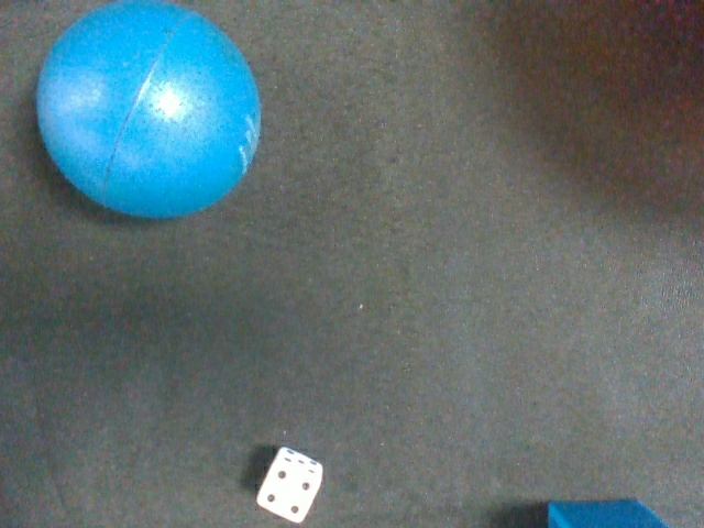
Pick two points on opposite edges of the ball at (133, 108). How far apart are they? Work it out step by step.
Actual size: about 6.0 cm
Opposite edges: (36, 108), (261, 108)
Apparent size = 261 - 36 = 225 px
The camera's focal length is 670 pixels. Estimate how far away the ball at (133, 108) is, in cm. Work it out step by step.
Depth = focal length * actual size / apparent size = 670 * 6.0 / 225 = 17.9 cm
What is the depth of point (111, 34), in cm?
17.3
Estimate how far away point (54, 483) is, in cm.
23.3
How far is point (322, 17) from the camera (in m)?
0.232
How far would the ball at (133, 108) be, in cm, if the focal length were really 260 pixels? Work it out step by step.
Depth = focal length * actual size / apparent size = 260 * 6.0 / 225 = 6.9 cm
